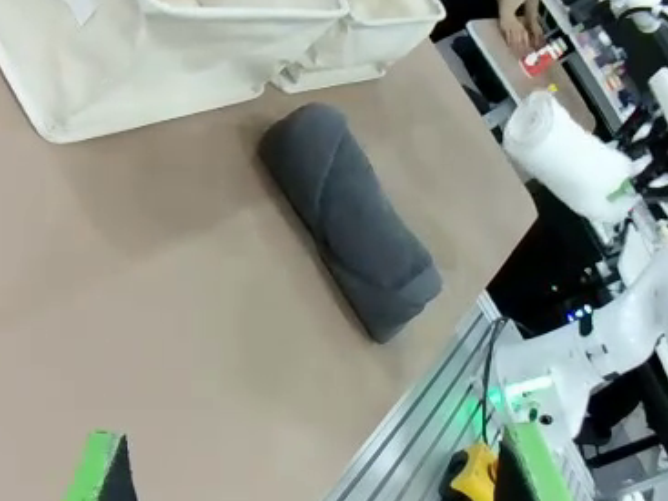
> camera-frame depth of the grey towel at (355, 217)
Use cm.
56.7 centimetres.
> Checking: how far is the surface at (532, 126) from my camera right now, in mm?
710 millimetres.
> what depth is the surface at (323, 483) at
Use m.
0.475 metres.
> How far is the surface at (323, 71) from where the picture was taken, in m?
0.724 metres.
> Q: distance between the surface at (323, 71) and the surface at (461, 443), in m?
0.548 metres.
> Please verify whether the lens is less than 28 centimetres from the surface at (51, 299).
No.
